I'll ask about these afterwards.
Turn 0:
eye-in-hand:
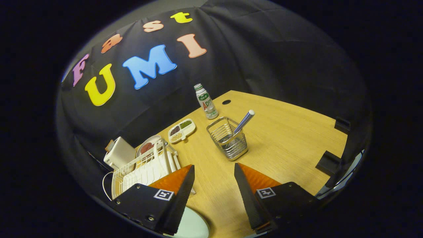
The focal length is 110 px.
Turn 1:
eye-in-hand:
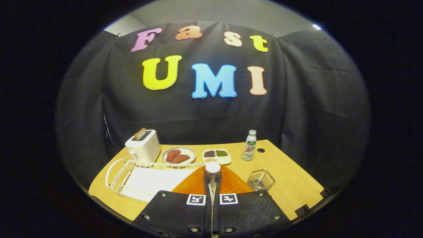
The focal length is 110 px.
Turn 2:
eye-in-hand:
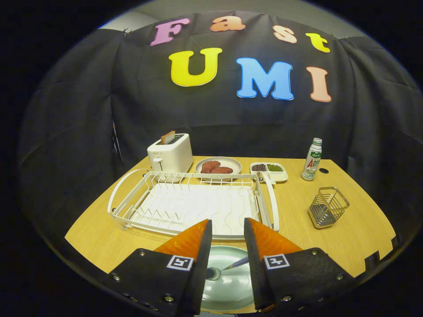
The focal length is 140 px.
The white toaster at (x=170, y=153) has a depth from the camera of 49.8cm.
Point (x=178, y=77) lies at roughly 73.2cm from the camera.
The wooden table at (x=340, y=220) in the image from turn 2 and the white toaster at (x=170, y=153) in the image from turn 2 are 62.4cm apart.
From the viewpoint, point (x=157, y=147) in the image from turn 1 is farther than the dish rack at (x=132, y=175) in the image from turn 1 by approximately 22.7cm.
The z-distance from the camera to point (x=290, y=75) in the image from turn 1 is 76.8cm.
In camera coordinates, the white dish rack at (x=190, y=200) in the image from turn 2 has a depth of 44.9cm.
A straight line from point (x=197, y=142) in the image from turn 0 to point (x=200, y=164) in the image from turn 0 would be 12.7cm long.
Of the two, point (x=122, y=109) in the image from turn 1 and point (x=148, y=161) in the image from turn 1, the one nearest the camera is point (x=148, y=161) in the image from turn 1.
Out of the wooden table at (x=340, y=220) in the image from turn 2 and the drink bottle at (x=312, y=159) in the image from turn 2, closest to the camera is the wooden table.
